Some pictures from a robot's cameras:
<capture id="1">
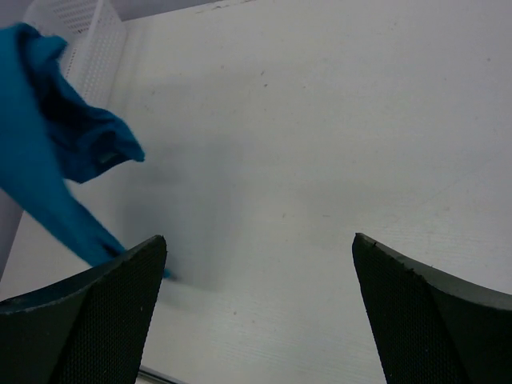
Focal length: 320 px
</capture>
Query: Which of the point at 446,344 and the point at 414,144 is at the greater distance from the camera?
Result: the point at 414,144
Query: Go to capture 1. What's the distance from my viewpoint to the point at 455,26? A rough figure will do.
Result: ~44 centimeters
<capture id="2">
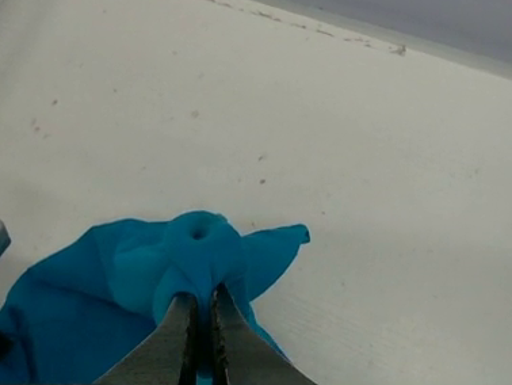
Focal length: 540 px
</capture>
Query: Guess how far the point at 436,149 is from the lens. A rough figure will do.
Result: ~58 centimeters
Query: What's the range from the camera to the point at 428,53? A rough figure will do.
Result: ~62 centimeters
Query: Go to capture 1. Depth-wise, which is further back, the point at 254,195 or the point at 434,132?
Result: the point at 254,195
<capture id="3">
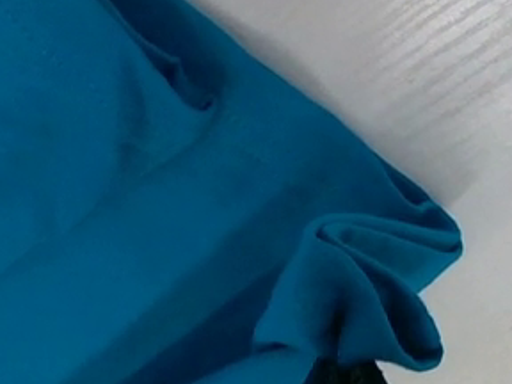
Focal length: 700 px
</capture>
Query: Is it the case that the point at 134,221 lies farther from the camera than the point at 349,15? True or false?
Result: true
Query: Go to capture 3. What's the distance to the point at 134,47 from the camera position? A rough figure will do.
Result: ~15 centimeters
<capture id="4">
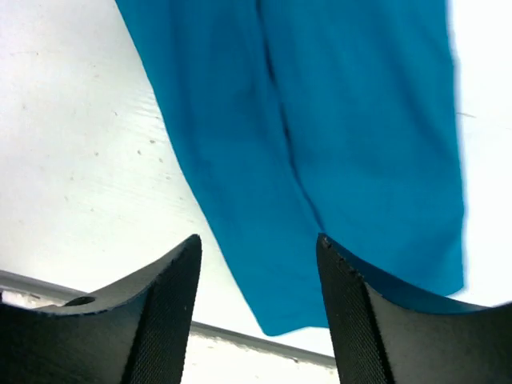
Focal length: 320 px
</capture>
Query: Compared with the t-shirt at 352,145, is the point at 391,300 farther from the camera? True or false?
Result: false
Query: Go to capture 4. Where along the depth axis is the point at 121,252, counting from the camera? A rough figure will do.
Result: ~29 centimeters
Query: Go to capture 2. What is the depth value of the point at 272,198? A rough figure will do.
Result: ~56 centimeters
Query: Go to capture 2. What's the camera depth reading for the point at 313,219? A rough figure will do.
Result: ~55 centimeters
